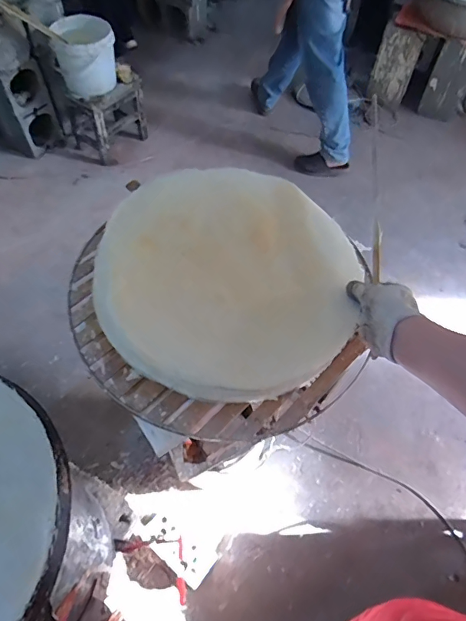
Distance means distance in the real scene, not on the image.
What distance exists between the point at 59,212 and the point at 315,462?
1.499 meters

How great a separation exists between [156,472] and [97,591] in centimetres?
61.8

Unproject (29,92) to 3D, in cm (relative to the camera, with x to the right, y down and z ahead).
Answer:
(-92.3, -99.3, 204.8)

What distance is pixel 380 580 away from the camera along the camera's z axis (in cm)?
125.9

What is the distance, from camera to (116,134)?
2239 mm

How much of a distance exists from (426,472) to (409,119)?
2033 millimetres

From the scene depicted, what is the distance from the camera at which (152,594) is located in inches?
46.71

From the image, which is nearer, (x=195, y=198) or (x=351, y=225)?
(x=195, y=198)

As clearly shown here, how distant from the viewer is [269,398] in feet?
1.965

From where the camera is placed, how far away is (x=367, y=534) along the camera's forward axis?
4.283ft

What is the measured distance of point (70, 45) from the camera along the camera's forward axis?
1.783m

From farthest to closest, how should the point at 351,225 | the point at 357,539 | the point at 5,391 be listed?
the point at 351,225, the point at 357,539, the point at 5,391

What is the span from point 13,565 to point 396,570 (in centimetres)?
116.8

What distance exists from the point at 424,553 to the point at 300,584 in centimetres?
36.9

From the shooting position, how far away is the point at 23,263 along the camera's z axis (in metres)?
1.765

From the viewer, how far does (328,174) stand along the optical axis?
2198 mm

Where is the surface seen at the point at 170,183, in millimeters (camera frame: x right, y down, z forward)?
(-101, -206, 730)

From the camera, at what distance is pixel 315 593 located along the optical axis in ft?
4.055

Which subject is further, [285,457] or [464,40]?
[464,40]

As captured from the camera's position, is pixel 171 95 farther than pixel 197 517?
Yes

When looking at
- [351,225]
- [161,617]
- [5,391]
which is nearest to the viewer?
[5,391]

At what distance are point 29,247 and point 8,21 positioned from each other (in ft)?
3.008

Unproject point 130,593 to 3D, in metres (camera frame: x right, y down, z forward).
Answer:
(-0.268, 0.735, 1.172)
